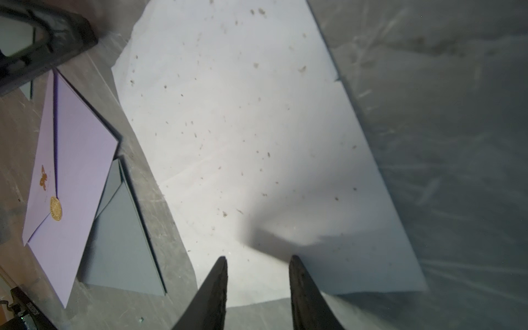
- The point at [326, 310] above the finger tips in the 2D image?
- No.
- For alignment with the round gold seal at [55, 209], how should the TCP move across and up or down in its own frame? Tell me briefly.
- The gripper should go 21.1 cm left and 3.9 cm down.
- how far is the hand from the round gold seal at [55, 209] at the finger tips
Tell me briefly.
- Looks like 23.1 cm.
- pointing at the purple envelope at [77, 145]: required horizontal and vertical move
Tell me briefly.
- About 16.2 cm left and 2.6 cm up.
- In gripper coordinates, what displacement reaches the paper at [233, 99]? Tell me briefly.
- Go 1.4 cm left, 7.2 cm up and 3.7 cm forward.
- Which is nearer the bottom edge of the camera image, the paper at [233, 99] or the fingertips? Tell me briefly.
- The fingertips are nearer the bottom of the camera image than the paper at [233, 99].
